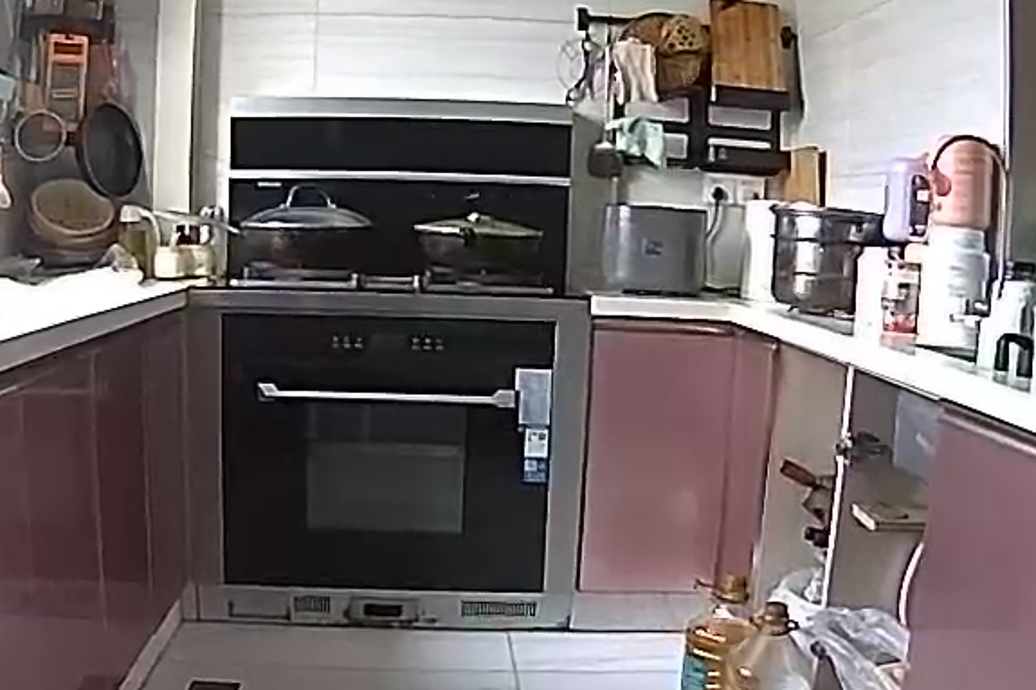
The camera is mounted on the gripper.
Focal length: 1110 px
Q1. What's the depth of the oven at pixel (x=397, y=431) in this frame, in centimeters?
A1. The camera sees the oven at pixel (x=397, y=431) at a depth of 245.5 centimeters.

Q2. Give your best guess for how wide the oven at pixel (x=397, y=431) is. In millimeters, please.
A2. In reality, the oven at pixel (x=397, y=431) is 798 millimeters wide.

